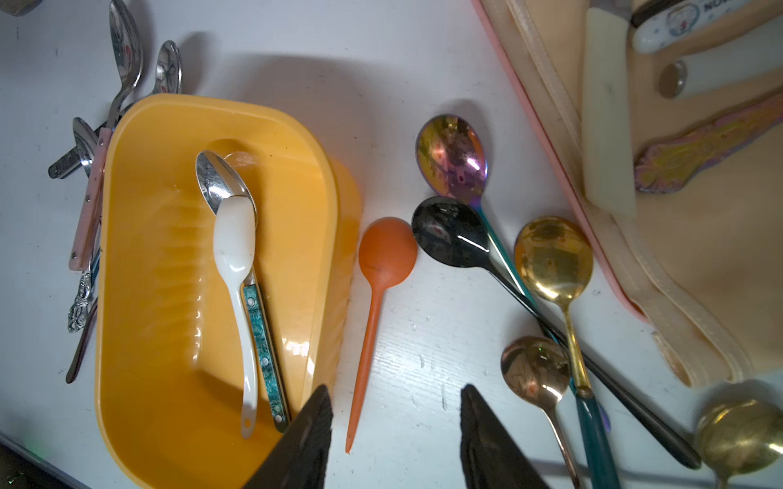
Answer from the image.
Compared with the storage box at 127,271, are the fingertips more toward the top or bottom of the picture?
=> bottom
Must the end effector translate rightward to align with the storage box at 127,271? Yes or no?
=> no
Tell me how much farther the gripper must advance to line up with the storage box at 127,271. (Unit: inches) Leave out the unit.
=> 3.9
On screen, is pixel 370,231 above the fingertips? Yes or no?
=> yes
